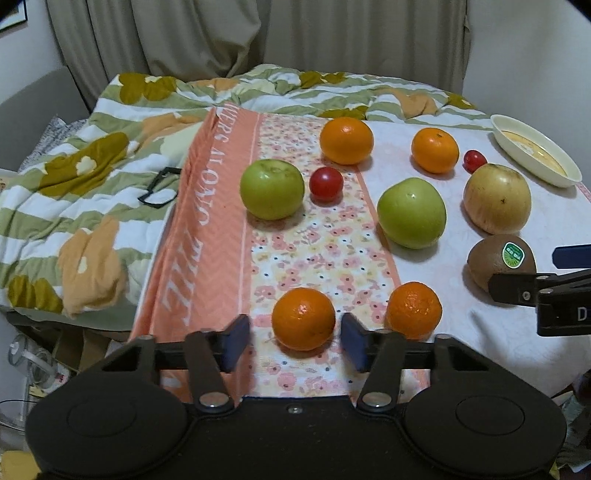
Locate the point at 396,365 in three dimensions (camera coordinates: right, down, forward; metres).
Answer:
(0.032, 0.039, 0.076)

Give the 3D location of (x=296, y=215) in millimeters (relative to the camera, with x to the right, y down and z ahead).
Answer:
(1, -21, 239)

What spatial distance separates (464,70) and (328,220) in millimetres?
1551

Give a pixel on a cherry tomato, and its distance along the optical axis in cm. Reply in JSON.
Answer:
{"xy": [326, 183], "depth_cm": 23.7}

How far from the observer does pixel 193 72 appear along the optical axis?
3.643ft

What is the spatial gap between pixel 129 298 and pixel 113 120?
2.315ft

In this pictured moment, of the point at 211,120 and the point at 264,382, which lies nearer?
the point at 264,382

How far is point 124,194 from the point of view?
584 millimetres

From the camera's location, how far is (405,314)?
14.7 centimetres

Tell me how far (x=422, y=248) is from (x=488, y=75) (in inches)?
54.94

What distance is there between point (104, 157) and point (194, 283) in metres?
0.775

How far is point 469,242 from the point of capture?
215 millimetres

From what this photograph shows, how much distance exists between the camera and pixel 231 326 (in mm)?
122

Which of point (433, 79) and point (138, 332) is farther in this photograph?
point (433, 79)

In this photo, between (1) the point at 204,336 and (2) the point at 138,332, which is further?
(2) the point at 138,332

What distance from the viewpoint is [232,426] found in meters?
0.050

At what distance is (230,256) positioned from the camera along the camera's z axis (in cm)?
21.2

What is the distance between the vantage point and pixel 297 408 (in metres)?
0.058
